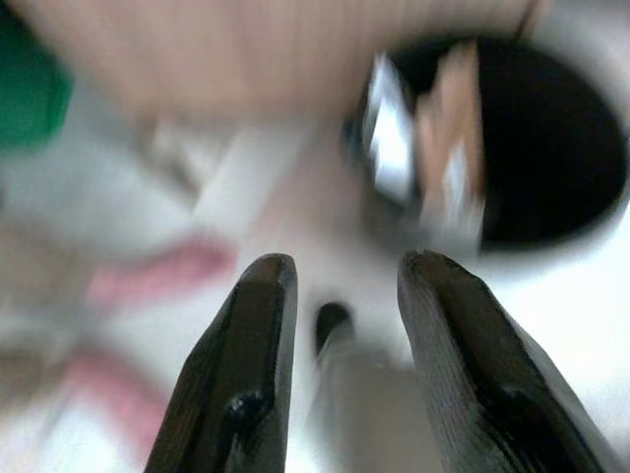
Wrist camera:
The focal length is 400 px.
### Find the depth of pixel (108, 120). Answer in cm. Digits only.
84.2

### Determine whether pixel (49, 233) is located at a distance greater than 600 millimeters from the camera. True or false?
true

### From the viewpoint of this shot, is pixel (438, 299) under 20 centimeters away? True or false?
true

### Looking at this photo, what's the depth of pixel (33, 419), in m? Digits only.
0.604

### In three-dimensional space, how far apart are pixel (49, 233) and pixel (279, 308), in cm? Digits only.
91.6

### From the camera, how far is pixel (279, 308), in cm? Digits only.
7.0

